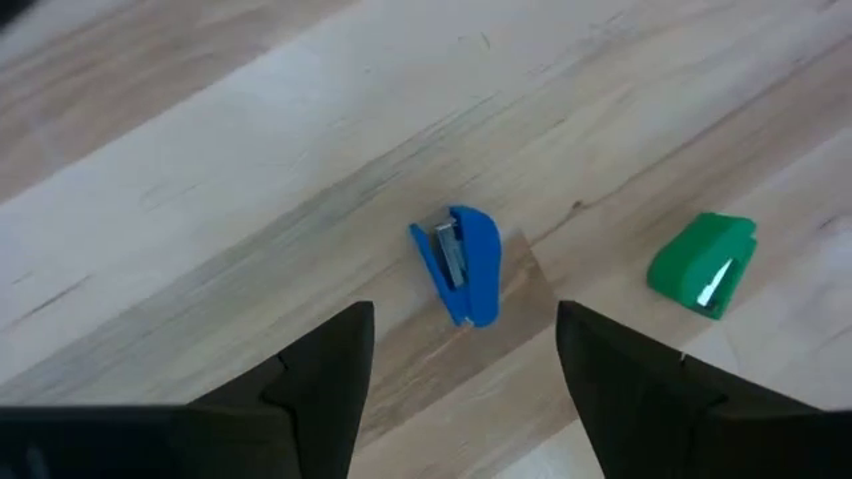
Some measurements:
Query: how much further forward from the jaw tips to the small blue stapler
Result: 0.031 m
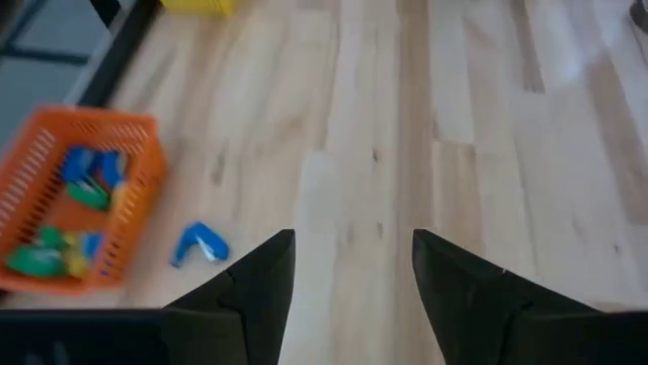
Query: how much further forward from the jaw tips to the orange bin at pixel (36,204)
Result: 0.168 m
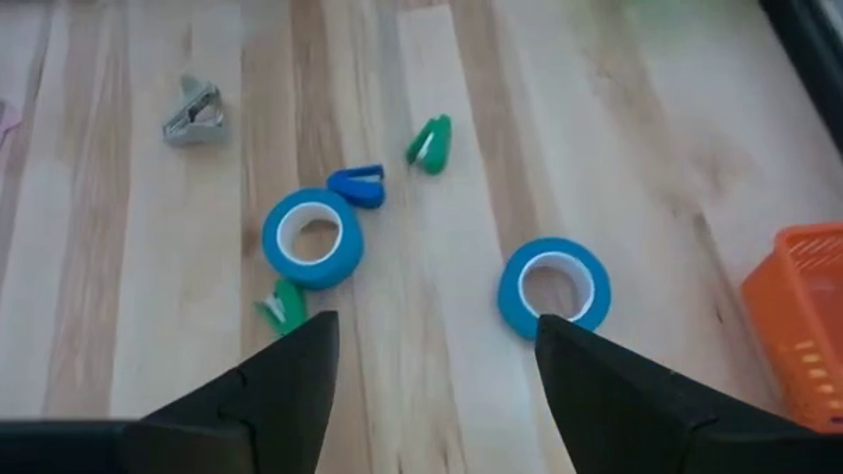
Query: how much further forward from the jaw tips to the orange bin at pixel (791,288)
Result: 0.103 m
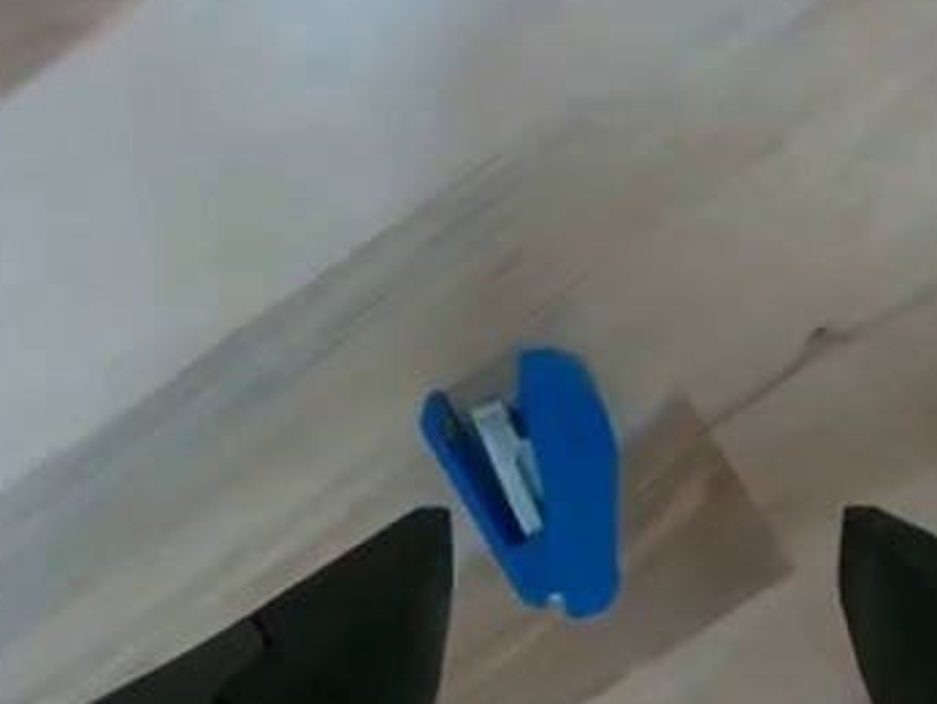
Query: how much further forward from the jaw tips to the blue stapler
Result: 0.019 m
